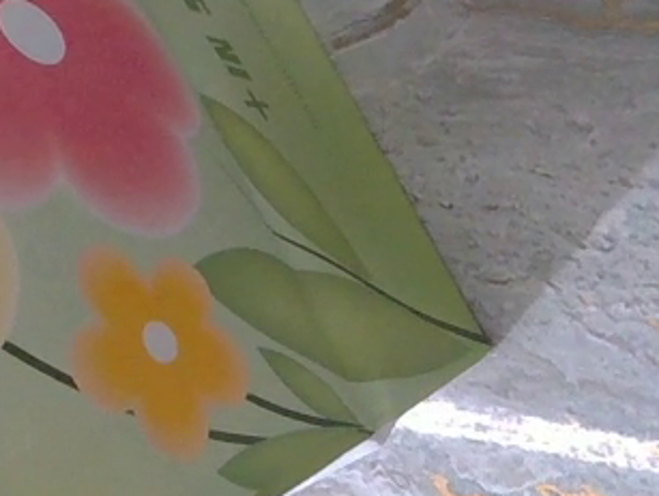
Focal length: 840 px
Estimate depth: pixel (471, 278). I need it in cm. Approximately 19.7 cm.
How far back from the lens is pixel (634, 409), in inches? 7.2 in from the camera.
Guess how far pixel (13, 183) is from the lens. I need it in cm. About 12.0 cm.
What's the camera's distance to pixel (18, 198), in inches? I'd say 4.7 in.
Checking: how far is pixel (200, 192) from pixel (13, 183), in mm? About 45 mm, straight-line.
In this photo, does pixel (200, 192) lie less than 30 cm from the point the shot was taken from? yes
